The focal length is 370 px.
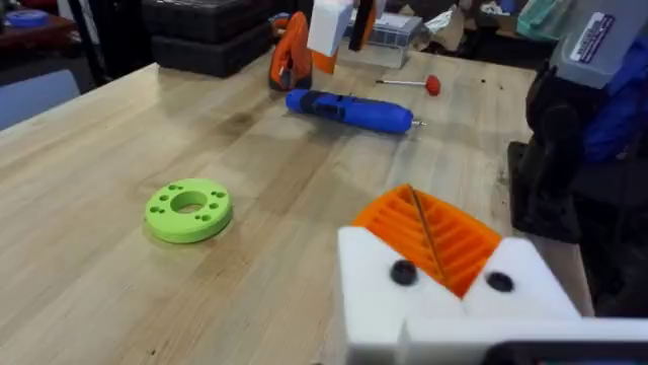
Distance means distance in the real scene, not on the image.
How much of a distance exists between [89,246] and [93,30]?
2.120 m

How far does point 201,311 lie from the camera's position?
31.8 cm

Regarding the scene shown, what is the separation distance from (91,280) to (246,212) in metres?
0.161

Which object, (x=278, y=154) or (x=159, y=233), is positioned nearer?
(x=159, y=233)

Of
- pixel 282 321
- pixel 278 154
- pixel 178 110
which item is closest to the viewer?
pixel 282 321

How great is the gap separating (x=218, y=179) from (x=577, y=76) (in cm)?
41.1

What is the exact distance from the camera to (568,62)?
363mm

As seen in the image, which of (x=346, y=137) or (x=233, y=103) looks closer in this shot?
(x=346, y=137)

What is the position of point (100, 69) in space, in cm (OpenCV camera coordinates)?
(-121.3, -64.1, 202.9)

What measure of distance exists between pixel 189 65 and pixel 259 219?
45.9 cm

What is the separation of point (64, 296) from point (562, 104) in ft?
1.681

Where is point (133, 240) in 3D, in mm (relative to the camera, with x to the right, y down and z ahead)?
(-193, 56, 379)

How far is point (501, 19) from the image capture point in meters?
1.240

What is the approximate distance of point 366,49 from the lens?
2.665 feet

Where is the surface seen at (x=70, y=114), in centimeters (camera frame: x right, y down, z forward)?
(-39.7, -11.4, 58.4)

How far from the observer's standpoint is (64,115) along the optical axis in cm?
58.0

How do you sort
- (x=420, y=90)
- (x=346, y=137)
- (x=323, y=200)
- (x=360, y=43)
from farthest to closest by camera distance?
1. (x=420, y=90)
2. (x=346, y=137)
3. (x=360, y=43)
4. (x=323, y=200)

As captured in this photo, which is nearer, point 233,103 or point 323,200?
point 323,200

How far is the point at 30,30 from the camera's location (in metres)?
1.238

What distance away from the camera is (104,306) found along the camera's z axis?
0.317 m

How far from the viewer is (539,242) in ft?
1.335

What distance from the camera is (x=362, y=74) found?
781 millimetres

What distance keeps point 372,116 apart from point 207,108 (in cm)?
27.6
